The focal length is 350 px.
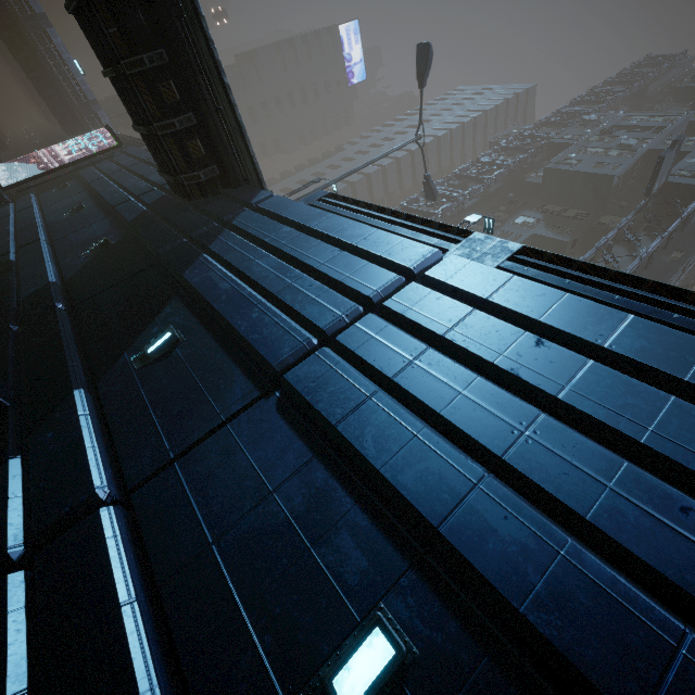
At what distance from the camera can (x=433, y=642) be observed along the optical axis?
2666mm

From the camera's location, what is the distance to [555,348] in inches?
161

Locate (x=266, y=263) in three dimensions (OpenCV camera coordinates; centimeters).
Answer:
(-164, -171, 706)

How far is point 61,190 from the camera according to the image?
17.5 m

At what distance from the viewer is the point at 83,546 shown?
3.60 meters

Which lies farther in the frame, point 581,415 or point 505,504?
point 581,415

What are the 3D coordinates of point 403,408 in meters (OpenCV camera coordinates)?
(0.64, 0.70, 3.98)

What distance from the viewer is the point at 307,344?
509 centimetres

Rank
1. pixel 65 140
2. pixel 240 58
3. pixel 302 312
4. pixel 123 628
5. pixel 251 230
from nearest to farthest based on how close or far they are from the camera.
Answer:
pixel 123 628
pixel 302 312
pixel 251 230
pixel 65 140
pixel 240 58

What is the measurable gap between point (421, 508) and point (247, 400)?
9.08ft

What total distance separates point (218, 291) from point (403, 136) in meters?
62.9

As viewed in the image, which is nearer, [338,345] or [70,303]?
[338,345]

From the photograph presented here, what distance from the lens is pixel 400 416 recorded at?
3881mm

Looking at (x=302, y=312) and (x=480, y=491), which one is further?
(x=302, y=312)

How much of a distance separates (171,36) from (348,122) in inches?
3209

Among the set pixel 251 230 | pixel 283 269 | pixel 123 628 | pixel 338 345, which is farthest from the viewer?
pixel 251 230

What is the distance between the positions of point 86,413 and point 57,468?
0.93 m

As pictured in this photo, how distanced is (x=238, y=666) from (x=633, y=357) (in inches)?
189

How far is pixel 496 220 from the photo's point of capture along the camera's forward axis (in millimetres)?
32625

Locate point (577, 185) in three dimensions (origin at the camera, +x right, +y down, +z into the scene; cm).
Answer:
(2072, -1464, 3134)

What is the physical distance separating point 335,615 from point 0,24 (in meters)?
46.7

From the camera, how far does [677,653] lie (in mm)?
2223

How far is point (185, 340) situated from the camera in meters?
6.15
